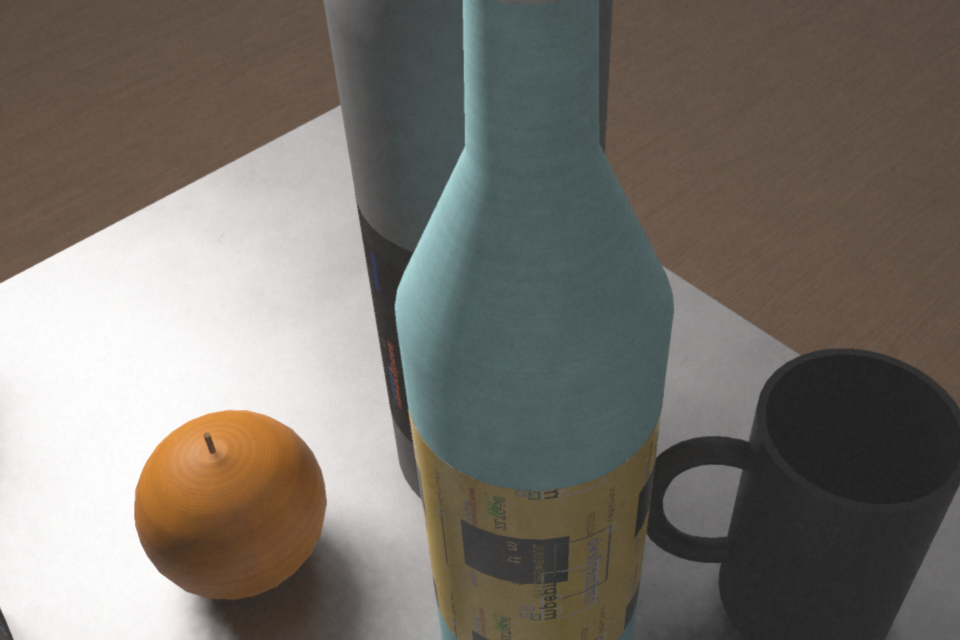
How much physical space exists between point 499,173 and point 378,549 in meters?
0.253

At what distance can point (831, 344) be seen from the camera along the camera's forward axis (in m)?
1.456

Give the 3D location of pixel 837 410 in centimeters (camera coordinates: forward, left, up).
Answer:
(40.0, -13.3, -3.4)

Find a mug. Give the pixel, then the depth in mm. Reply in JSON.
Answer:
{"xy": [808, 532], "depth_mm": 353}

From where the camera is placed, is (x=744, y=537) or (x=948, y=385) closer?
(x=744, y=537)

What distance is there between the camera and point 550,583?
0.330m

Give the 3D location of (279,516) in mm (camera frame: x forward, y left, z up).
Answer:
(406, 76, -74)

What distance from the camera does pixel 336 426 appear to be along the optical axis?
19.83 inches

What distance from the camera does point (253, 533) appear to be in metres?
0.401

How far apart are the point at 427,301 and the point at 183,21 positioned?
78.85 inches

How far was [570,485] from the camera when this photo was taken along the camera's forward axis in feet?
0.966

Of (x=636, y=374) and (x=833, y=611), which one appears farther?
(x=833, y=611)

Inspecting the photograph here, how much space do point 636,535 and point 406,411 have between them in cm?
12.4

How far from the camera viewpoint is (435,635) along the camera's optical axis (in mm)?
429

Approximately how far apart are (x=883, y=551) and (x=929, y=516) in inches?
0.75

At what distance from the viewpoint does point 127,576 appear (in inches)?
17.84

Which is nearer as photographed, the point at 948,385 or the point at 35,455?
the point at 35,455

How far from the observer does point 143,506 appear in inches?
16.11
